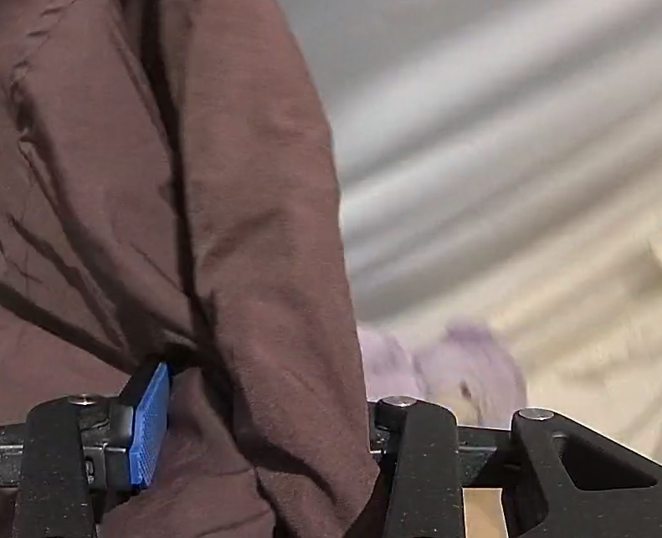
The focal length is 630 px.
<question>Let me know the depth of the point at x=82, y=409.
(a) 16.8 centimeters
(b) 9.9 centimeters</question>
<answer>b</answer>
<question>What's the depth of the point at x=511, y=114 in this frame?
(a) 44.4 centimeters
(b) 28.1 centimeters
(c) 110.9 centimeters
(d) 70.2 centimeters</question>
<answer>d</answer>
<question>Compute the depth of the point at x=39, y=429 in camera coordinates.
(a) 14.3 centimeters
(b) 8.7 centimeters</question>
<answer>b</answer>
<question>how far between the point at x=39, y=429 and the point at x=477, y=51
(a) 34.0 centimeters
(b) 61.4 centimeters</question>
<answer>b</answer>
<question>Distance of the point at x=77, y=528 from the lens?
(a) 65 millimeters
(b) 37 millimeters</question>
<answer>a</answer>
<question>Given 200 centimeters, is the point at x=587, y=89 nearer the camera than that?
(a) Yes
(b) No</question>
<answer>a</answer>
